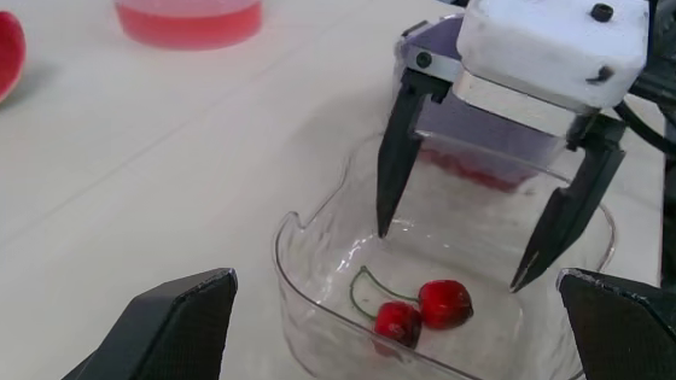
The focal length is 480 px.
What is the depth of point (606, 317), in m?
0.08
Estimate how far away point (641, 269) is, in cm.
32.3
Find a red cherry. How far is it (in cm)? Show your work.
Pixel: (443, 299)
Edge pixels: (420, 308), (471, 301)
Apparent span = sqrt((471 - 420)^2 + (308 - 301)^2) = 51 px
True span ≈ 2.9 cm
Distance from the camera = focal length * true span / apparent span = 480 * 2.9 / 51 = 27.3 cm
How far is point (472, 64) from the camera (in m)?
0.14
